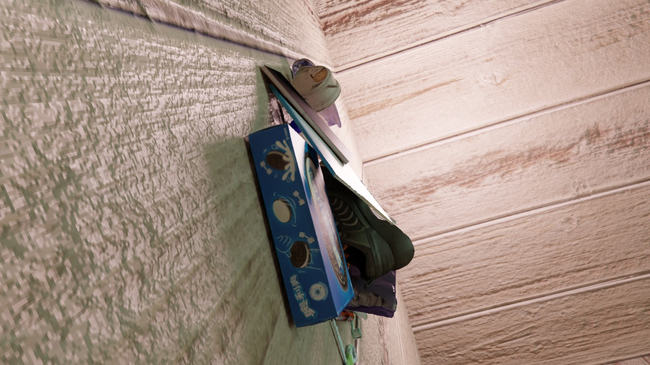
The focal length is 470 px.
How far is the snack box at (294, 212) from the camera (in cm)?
62.9
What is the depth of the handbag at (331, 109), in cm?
111.3
